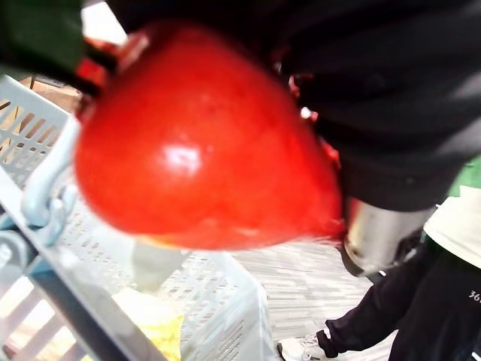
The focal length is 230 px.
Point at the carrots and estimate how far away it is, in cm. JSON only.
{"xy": [204, 144], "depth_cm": 5.6}
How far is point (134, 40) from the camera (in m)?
0.057
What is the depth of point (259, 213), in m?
0.067
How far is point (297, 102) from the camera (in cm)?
6.7
